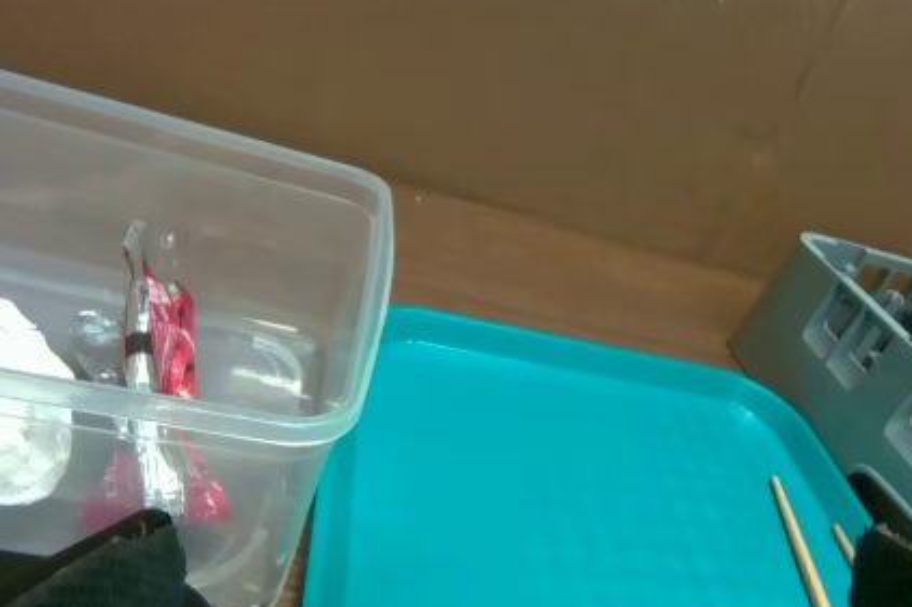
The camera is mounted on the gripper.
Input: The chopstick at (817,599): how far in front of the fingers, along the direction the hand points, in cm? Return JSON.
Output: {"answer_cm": 17.1}
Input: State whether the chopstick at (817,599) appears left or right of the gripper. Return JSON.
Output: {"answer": "right"}
